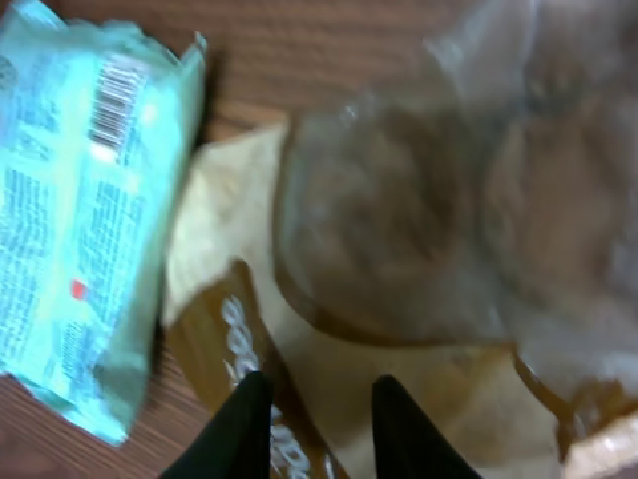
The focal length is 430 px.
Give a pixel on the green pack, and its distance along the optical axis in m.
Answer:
(71, 228), 0.133 m

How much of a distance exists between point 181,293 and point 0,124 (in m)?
0.079

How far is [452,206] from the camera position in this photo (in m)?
0.091

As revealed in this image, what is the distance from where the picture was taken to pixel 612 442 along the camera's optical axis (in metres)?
0.102

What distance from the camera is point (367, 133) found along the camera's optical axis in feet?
0.301

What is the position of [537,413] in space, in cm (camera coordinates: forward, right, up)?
(9.1, 4.8, -3.8)

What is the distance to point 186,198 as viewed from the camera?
0.429ft

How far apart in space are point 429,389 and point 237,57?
0.354ft

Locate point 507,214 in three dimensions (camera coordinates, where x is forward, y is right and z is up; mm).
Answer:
(87, 39, 5)

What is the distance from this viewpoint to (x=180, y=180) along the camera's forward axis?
0.128m

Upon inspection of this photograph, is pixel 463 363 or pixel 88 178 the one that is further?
pixel 88 178

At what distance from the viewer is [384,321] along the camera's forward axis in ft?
0.314

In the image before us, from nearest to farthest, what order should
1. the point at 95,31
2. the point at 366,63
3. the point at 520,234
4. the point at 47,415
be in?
the point at 520,234
the point at 366,63
the point at 95,31
the point at 47,415

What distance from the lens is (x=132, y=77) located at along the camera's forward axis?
12.0 cm

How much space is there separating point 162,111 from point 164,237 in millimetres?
37

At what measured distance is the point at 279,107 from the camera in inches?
5.08

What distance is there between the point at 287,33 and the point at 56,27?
81mm

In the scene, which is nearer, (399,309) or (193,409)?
(399,309)
